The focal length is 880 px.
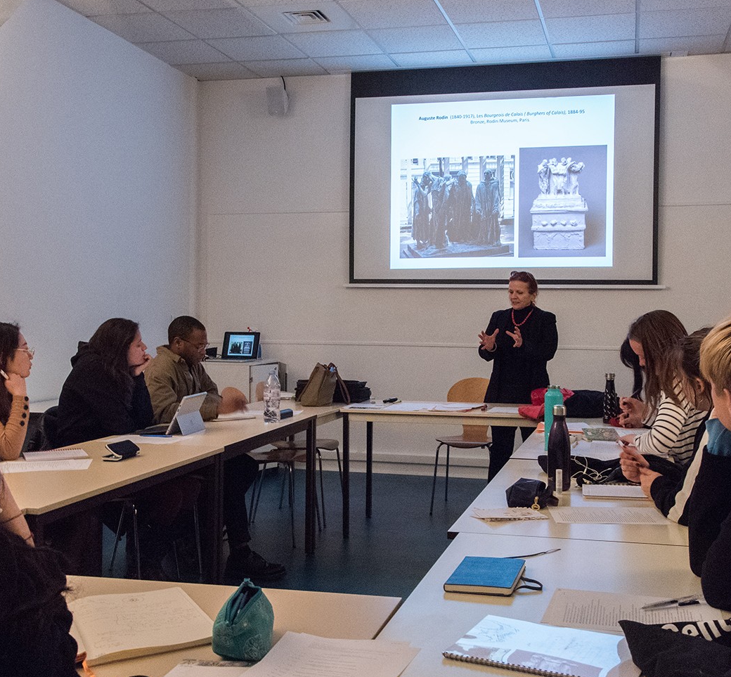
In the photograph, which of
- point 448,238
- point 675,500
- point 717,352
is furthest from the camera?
point 448,238

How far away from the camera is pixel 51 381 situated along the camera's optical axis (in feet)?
17.6

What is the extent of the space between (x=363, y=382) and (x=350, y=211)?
2.10m

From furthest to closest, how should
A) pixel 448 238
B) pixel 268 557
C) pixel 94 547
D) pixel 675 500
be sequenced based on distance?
pixel 448 238, pixel 268 557, pixel 94 547, pixel 675 500

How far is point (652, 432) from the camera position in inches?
119

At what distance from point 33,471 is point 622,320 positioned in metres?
4.87

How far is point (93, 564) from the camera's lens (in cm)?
287

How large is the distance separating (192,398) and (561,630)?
8.65ft

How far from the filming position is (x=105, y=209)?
6.07 metres

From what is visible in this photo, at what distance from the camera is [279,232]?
24.1 ft

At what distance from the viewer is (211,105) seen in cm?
746

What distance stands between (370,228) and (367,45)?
4.67 feet

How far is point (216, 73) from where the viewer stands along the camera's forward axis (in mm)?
7212

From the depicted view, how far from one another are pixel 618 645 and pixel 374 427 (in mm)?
5847

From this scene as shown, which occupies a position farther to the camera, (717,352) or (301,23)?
(301,23)

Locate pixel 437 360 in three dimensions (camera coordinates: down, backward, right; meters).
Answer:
(0.18, -7.05, 0.58)

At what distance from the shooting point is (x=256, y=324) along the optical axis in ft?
24.3

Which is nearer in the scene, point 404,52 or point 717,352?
point 717,352

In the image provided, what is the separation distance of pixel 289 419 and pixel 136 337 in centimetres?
101

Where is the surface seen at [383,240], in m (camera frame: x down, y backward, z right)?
(-0.79, -7.09, 0.14)

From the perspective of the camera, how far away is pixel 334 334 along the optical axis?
7259 mm

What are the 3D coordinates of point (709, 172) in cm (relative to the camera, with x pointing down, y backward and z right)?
(-122, -652, 252)

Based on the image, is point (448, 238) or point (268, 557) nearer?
point (268, 557)
